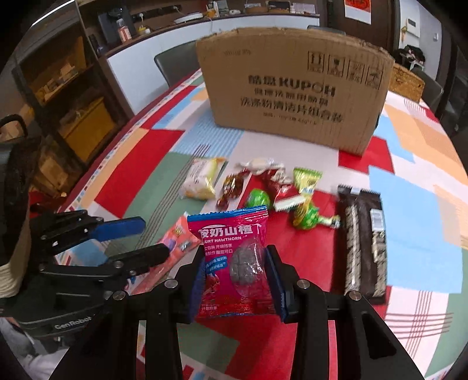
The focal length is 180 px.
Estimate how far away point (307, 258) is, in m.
0.156
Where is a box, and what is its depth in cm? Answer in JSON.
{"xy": [295, 96], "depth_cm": 18.0}
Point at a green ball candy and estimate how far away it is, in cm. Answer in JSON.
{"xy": [259, 197], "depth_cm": 17.3}
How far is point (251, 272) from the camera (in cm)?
10.1
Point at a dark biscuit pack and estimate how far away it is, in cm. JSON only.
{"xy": [363, 240], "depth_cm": 13.6}
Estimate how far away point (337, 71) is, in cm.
12.7
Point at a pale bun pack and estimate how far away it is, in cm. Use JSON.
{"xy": [202, 178], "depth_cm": 19.2}
